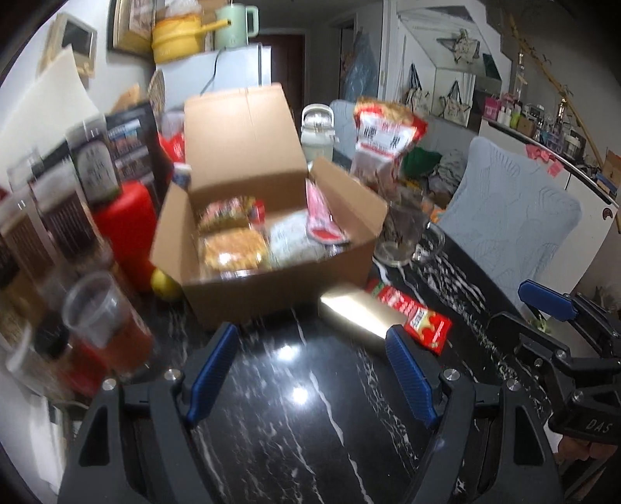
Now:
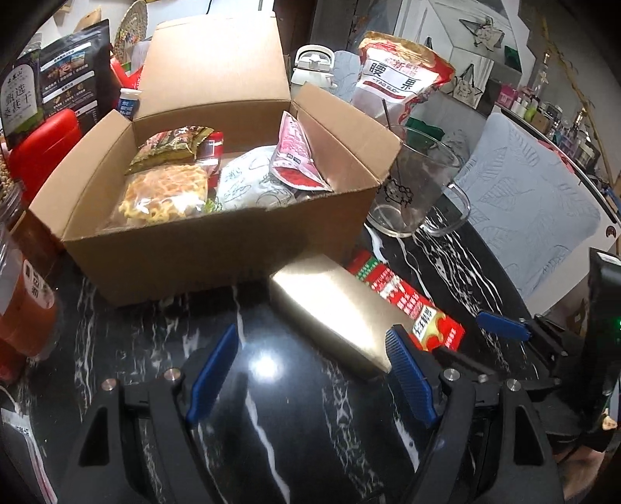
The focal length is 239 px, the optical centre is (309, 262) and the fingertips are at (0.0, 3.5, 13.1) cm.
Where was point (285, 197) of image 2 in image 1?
[319, 250]
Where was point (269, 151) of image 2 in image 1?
[303, 217]
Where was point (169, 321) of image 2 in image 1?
[251, 334]
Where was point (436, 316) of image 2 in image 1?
[427, 314]
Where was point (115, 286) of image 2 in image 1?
[213, 315]
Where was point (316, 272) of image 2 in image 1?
[345, 294]
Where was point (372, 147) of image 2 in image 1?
[370, 210]
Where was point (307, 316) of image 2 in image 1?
[343, 320]
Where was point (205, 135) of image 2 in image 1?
[250, 204]
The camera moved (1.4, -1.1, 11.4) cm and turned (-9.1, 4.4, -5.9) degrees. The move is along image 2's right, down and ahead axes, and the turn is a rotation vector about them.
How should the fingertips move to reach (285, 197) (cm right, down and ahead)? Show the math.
Same point in image 1: (319, 250)
Lens distortion: small
Without the rotation = (319, 250) rotated by (9.1, -4.4, 5.9) degrees = (304, 212)
Parallax in x = 304 − 285 = 19 px
Pixels from centre = 304 − 309 = -5 px
Depth = (focal length × move right − pixels from centre × move ahead) / parallax = (239 × 1.4 − (-5) × 11.4) / 19 = (334.6 − (-57)) / 19 = 391.6 / 19 = 20.6 cm
Right of the camera ≈ -2.2 cm
Down from the camera ≈ -5.7 cm
From the fingertips = (right, down, depth) − fingertips = (-2.2, -5.7, 20.6) − (0.0, 3.5, 13.1) = (-2.2, -9.2, 7.5) cm
Between the fingers? no
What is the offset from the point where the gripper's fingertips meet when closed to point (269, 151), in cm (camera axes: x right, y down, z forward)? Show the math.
Same point in image 1: (303, 217)
Lens distortion: too large to triangulate
Depth ≈ 22.2 cm
Right of the camera ≈ -4.0 cm
Down from the camera ≈ -11.2 cm
From the fingertips = (right, down, depth) − fingertips = (-4.0, -11.2, 22.2) − (0.0, 3.5, 13.1) = (-4.0, -14.7, 9.1) cm
Between the fingers? no
